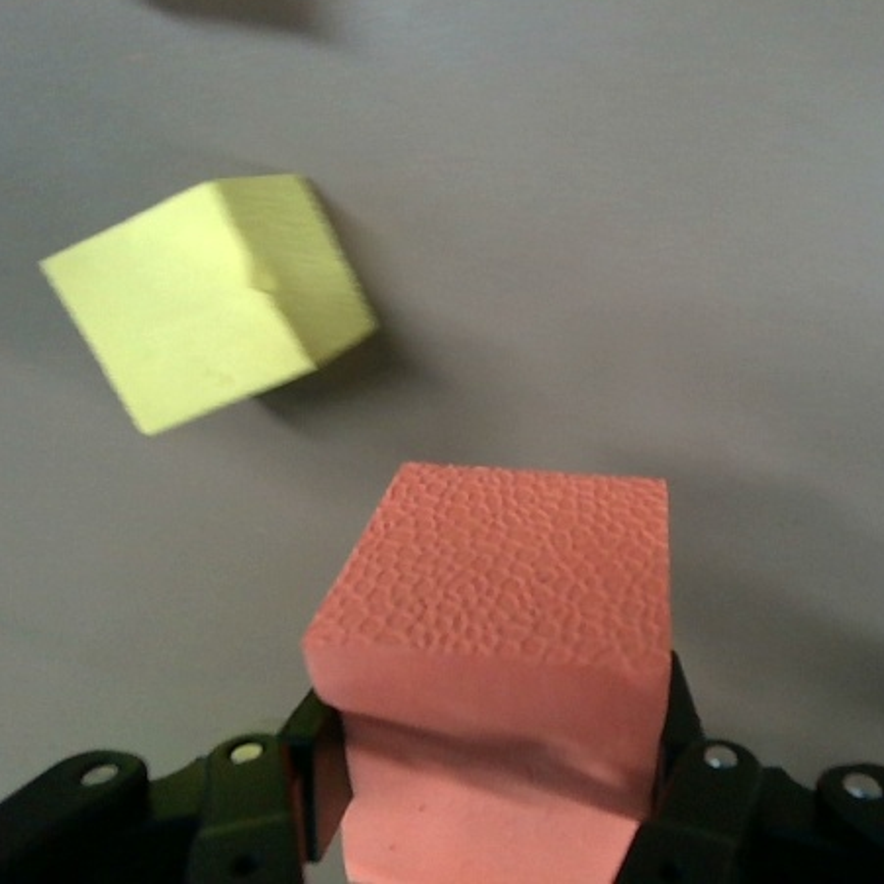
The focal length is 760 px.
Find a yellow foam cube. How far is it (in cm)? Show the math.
Position in the image: (216, 296)
Opposite edges: (94, 356), (333, 239)
Size in pixels = √((333 − 94)² + (356 − 239)²) = 266 px
Real size ≈ 8.4 cm
Depth = focal length × real size / size in pixels = 760 × 8.4 / 266 = 24.0 cm
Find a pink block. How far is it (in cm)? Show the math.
Position in the image: (491, 634)
Opposite edges: (310, 674), (669, 674)
Size in pixels = 669 − 310 = 359 px
Real size ≈ 5.9 cm
Depth = focal length × real size / size in pixels = 760 × 5.9 / 359 = 12.5 cm
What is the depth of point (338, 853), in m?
0.368
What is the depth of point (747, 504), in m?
0.286
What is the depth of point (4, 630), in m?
0.347
